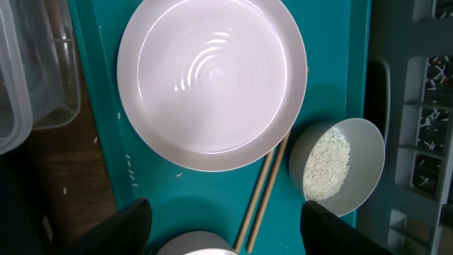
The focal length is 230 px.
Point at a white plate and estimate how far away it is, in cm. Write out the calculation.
Position in the image: (213, 59)
Opposite edges: (118, 85), (305, 85)
Size in pixels = 305 - 118 = 187 px
Physical size: about 18.8 cm
Distance = focal length * physical size / size in pixels = 230 * 18.8 / 187 = 23.1 cm
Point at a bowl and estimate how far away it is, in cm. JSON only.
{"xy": [359, 130], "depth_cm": 27.9}
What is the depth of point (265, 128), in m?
0.259
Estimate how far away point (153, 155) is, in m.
0.235
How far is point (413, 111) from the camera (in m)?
0.257
